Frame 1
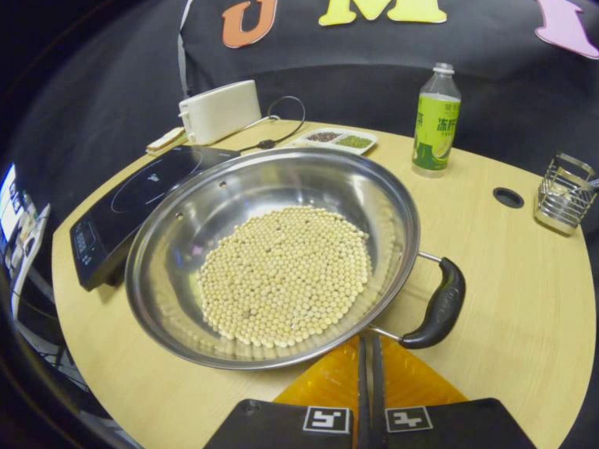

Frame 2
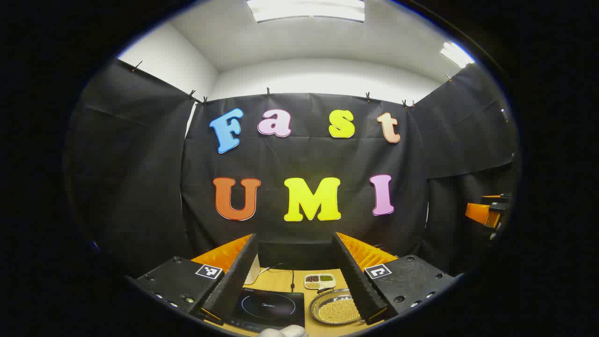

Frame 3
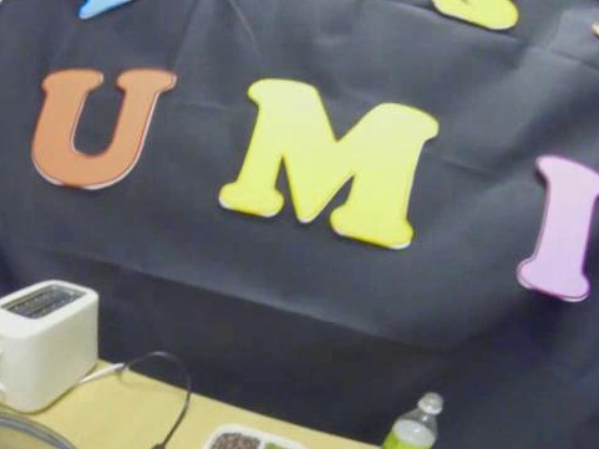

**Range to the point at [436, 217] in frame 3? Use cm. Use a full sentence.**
The z-distance from the camera to the point at [436, 217] in frame 3 is 65.5 centimetres.

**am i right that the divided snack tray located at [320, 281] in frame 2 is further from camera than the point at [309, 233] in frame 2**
No.

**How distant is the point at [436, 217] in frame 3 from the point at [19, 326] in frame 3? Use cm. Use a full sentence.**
The point at [436, 217] in frame 3 lies at a distance from the point at [19, 326] in frame 3 of about 66.0 centimetres.

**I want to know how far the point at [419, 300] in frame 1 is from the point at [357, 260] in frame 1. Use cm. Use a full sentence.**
A string stretched from the point at [419, 300] in frame 1 to the point at [357, 260] in frame 1 would measure 7.0 centimetres.

